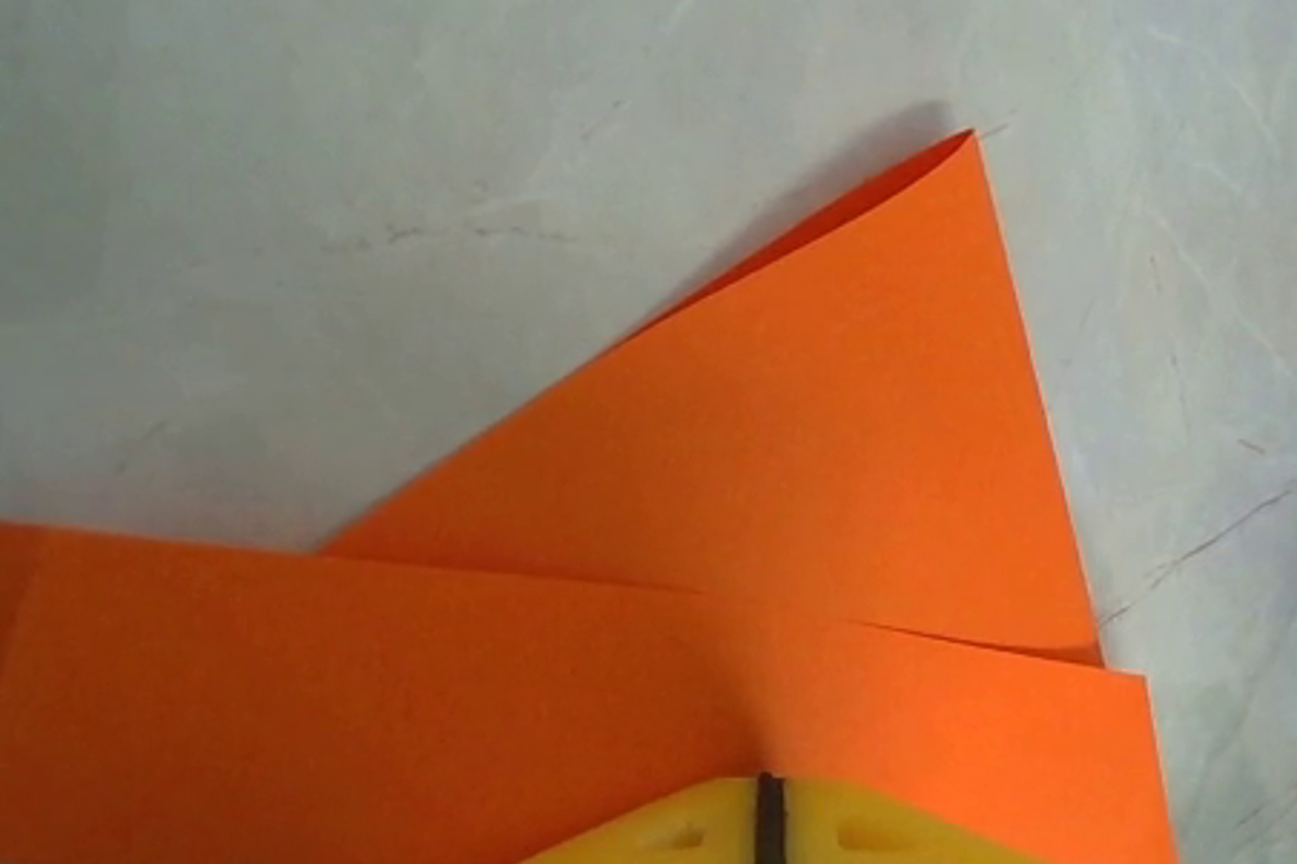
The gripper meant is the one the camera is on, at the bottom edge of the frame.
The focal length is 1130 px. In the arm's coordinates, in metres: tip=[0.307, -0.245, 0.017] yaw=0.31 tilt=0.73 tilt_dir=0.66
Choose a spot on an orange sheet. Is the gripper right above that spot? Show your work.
Orange sheet: at (271, 747)
Going straight down, the gripper lands at: (755, 829)
Gap right in the picture: about -0.037 m
Gap up in the picture: about 0.021 m
Picture right, in the arm's axes = (cos(yaw), sin(yaw)) = (cos(0.31), sin(0.31)) = (0.952, 0.305)
Picture up, in the arm's axes = (-sin(yaw), cos(yaw)) = (-0.305, 0.952)
Move = gap right * picture right + gap up * picture up = -0.037 * (0.952, 0.305) + 0.021 * (-0.305, 0.952) = (-0.042, 0.009) m
Goal = tip + move = (0.307, -0.245) + (-0.042, 0.009) = (0.265, -0.236) m
Length of the move = sqrt((-0.042)^2 + 0.009^2) = 0.043 m
Lined up (within 0.02 m)? 0.043 >= 0.02, so no
